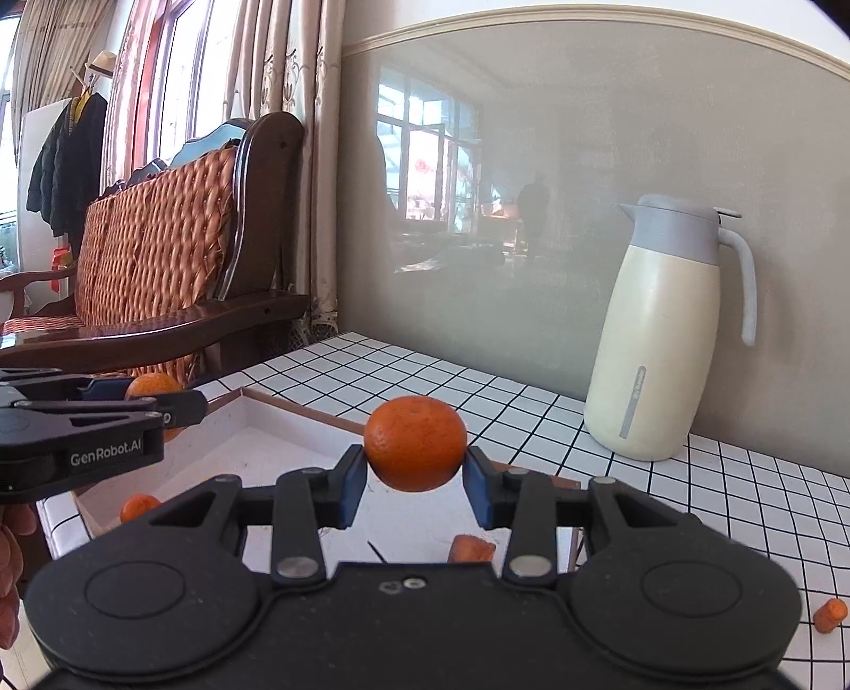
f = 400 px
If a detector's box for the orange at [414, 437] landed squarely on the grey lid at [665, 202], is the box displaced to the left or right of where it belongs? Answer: right
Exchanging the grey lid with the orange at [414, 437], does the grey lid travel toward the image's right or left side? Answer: left
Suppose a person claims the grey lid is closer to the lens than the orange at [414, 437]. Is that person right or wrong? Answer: wrong
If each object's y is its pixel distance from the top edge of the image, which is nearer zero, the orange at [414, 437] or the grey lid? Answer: the grey lid
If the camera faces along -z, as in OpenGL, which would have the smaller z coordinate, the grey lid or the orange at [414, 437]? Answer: the grey lid
